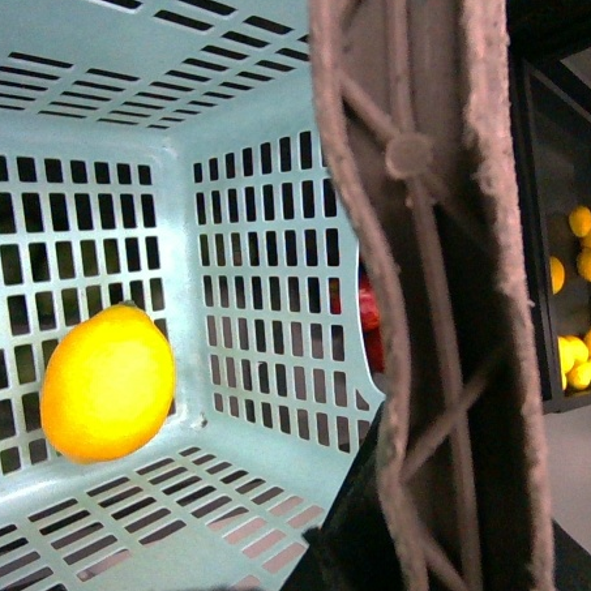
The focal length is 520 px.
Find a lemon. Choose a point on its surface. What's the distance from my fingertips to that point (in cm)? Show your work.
Where the fingertips would meet: pixel (408, 415), depth ≈ 10.2 cm
Lemon: pixel (110, 376), depth ≈ 25.7 cm
Forward = object depth - fingertip depth = 25.7 - 10.2 = 15.5 cm
Right of the fingertips ≈ -13.4 cm
Down from the fingertips ≈ 1.4 cm
Distance = √(forward² + right² + down²) = √(15.5² + (-13.4)² + 1.4²) = 20.5 cm
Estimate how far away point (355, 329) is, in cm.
27.3
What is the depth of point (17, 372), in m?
0.270
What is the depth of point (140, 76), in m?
0.230
